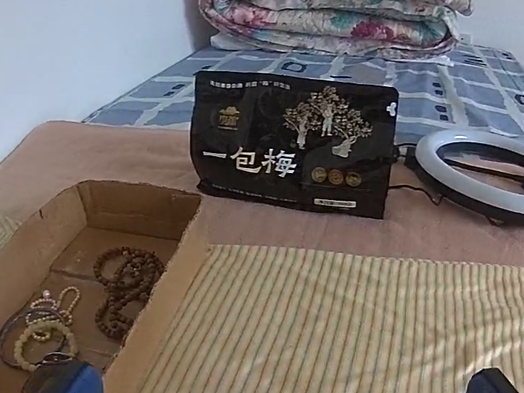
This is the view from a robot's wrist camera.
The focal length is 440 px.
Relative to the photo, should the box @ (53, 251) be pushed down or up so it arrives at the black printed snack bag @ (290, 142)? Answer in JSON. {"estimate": "up"}
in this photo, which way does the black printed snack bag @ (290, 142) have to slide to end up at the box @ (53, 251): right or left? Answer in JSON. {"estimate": "left"}
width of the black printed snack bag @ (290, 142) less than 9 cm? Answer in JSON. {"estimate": false}
